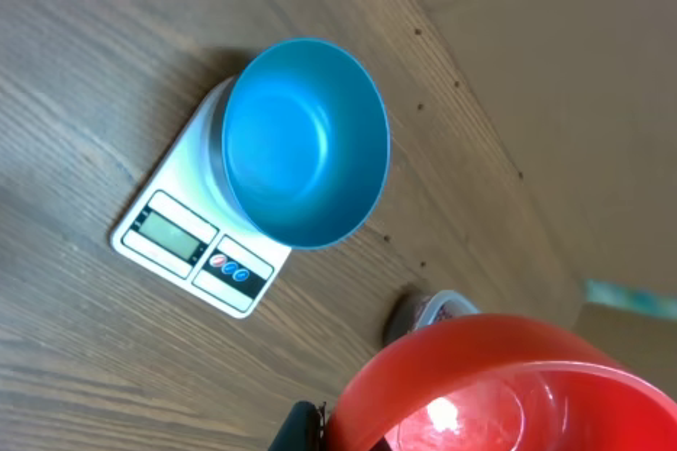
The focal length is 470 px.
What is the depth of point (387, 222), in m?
0.599
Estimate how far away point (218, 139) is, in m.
0.340
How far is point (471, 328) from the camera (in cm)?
8.7
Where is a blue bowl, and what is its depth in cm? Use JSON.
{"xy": [303, 123], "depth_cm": 44.6}
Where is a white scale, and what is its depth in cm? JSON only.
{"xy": [184, 234], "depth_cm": 41.3}
